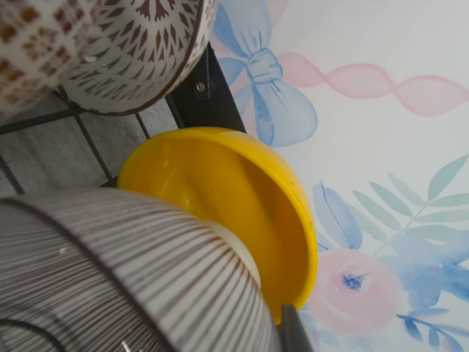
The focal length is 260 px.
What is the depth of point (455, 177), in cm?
23.3
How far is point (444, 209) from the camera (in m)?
0.25
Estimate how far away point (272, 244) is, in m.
0.15
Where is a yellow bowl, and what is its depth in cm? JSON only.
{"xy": [198, 174], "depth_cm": 15.0}
